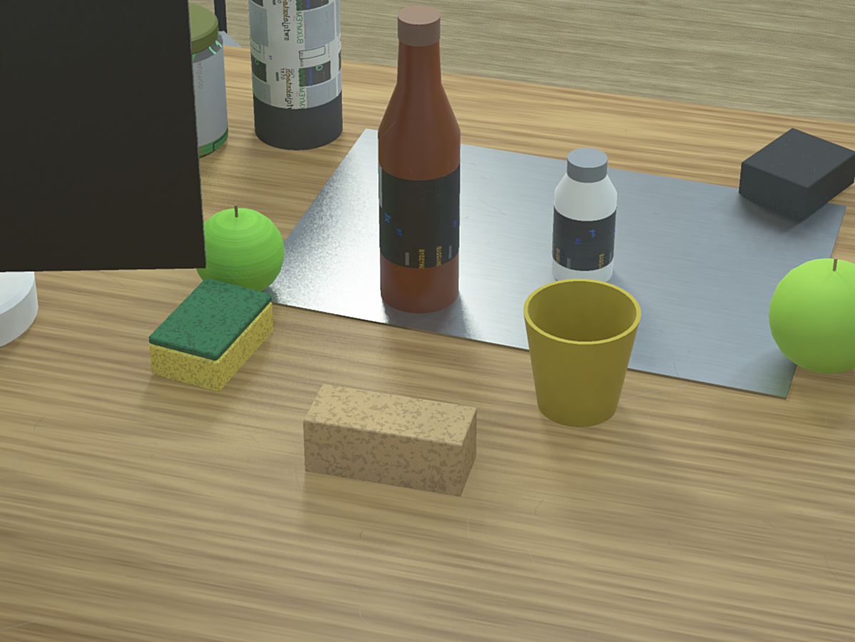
camera to the box @ <390, 439> longer than camera to the spot at <828, 113>?
=> no
Verify: the spot at <107, 127> has smaller depth from the camera than the spot at <583, 205>.
=> yes
How far is the box @ <390, 439> located from the sponge @ <211, 334>?
=> 0.6ft
Depth to the sponge @ <211, 334>, please.
=> 4.9ft
